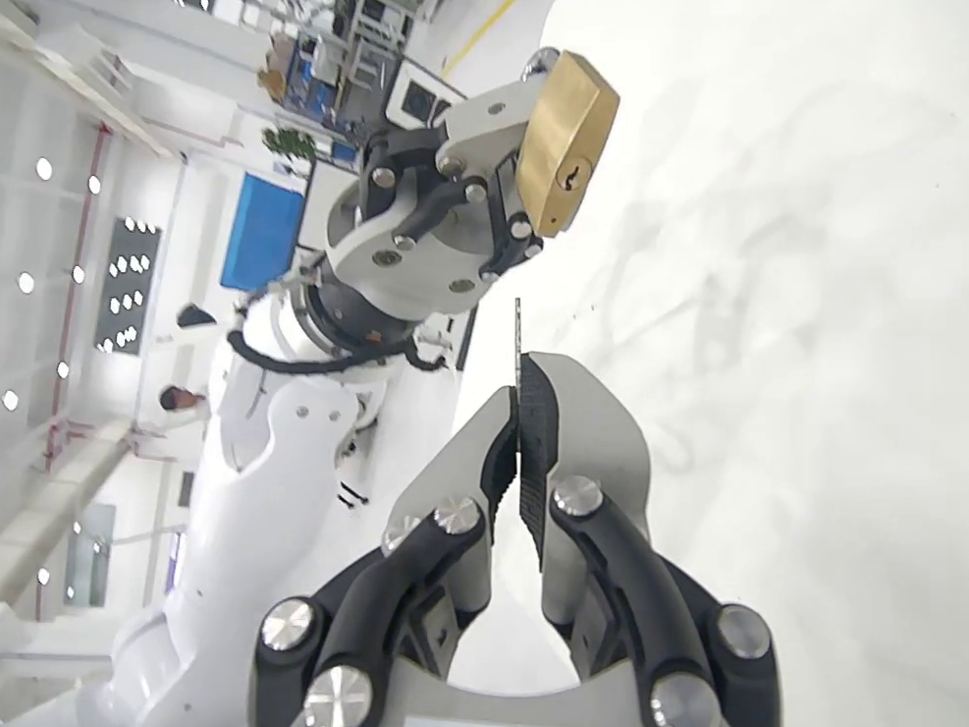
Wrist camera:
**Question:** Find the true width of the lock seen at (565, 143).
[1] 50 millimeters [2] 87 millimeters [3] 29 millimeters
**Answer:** 3

